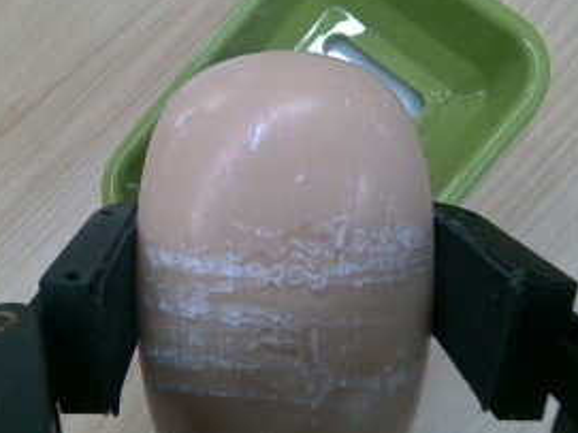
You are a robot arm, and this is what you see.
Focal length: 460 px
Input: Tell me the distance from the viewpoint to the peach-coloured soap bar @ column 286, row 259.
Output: 7.1 cm
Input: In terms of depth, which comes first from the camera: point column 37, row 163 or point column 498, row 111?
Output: Point column 498, row 111
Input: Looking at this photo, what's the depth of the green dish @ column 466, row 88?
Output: 16.8 cm
